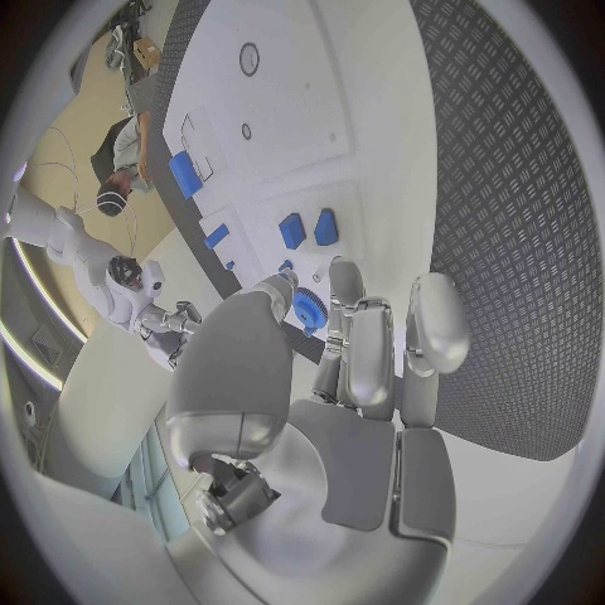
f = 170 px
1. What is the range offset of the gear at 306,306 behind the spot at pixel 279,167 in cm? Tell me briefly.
Around 10 cm, I think.
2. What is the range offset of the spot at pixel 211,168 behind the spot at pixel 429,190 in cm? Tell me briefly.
Around 8 cm, I think.
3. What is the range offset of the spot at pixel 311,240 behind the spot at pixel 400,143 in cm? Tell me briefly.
Around 8 cm, I think.
